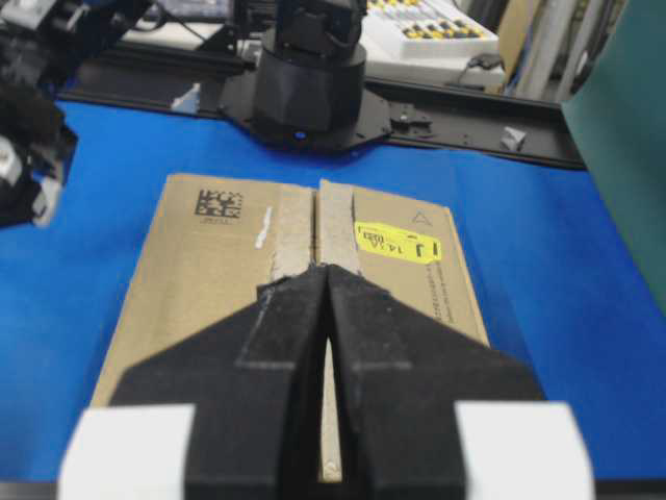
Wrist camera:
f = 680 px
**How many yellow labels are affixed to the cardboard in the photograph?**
There is one yellow label on the cardboard.

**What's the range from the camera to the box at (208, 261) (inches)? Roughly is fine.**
16 inches

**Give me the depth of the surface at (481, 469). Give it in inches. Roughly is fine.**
3 inches

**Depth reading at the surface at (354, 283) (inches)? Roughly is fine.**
6 inches

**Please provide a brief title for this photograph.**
Robot Workspace with Blue Surface

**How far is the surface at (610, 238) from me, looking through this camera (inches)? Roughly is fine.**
28 inches

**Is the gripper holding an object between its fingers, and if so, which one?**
No, the gripper does not appear to be holding anything between its fingers.

